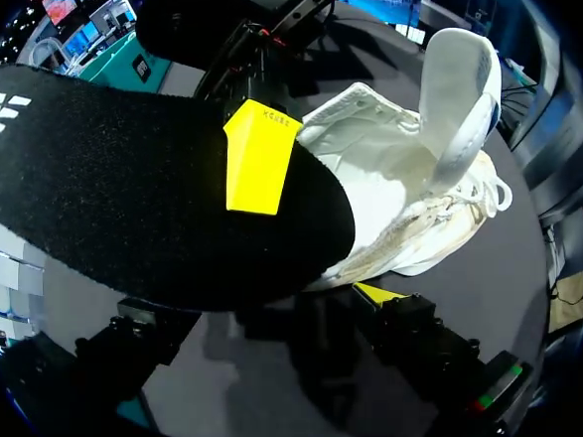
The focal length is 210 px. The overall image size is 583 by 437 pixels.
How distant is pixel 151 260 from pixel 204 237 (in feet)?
0.061

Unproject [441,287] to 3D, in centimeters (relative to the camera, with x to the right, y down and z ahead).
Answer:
(14.3, 6.7, 15.5)

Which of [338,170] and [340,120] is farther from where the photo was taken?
[338,170]

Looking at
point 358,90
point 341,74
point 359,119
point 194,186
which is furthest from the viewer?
point 341,74

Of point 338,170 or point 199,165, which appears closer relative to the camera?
point 199,165

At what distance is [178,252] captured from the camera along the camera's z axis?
55mm

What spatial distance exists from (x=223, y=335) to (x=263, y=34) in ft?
0.732

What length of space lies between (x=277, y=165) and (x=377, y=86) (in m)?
0.278

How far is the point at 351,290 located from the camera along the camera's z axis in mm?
166

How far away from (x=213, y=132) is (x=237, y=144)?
12 mm

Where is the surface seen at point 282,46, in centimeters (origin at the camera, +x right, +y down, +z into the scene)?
(-0.4, -9.1, 8.4)

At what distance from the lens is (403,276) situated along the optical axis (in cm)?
16.5

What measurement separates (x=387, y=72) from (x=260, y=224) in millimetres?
346

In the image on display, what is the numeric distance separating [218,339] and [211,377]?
1.81 inches

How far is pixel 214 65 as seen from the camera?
0.099 m

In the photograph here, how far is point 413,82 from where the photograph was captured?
247mm

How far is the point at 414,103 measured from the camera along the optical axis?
0.230m

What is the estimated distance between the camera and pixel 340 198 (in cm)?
11.2

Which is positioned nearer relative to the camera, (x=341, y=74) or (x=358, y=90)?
(x=358, y=90)

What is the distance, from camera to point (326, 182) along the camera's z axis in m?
0.106

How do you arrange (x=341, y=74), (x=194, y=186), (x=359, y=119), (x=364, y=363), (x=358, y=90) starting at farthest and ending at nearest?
(x=341, y=74), (x=364, y=363), (x=359, y=119), (x=358, y=90), (x=194, y=186)

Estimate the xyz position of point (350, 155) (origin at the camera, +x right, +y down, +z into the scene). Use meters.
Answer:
(0.041, -0.043, 0.137)

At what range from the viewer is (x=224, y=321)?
167 millimetres
